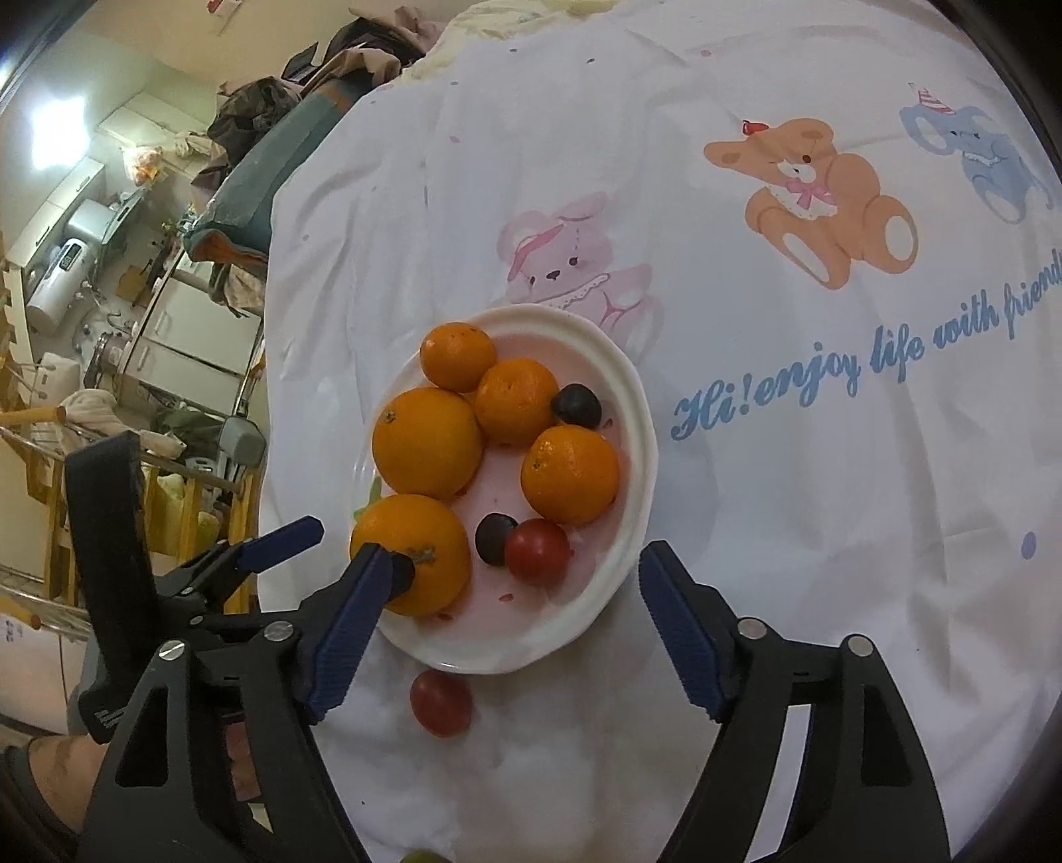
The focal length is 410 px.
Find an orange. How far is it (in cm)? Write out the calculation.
Pixel: (569, 471)
Endpoints: (523, 460), (617, 491)
Size in pixels = √((617 − 523)² + (491 − 460)²) = 99 px
Real size ≈ 4.2 cm
Depth = focal length × real size ÷ size in pixels = 410 × 4.2 ÷ 99 = 17.4 cm
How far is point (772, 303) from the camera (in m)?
0.145
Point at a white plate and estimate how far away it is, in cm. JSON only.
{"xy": [503, 625], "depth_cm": 18.2}
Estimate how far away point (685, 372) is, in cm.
16.9
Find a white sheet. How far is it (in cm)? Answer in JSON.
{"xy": [569, 136], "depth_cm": 26.3}
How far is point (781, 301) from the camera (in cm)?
14.2
